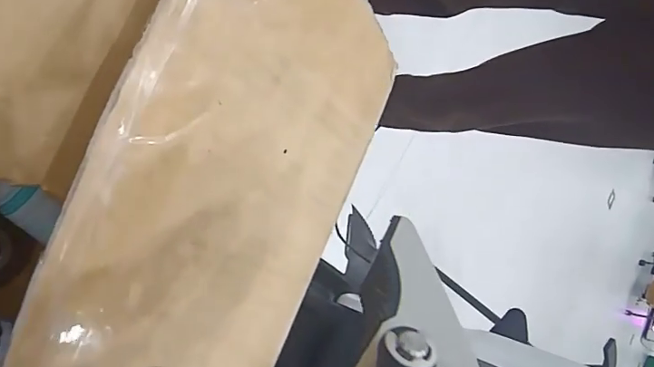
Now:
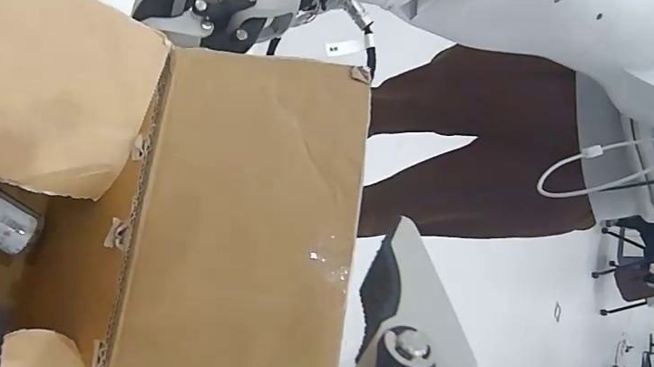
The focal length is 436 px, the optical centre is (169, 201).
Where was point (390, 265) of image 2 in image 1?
on the gripper
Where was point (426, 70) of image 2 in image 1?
out of view
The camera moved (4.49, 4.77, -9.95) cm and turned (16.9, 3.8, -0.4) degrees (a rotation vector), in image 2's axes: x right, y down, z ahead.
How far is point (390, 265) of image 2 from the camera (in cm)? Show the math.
Same point in image 1: it moves with the camera, so can't triangulate
Depth ≈ 10.2 cm
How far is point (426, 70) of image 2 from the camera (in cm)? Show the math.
Same point in image 1: out of view, so can't triangulate
Depth ≈ 86.2 cm
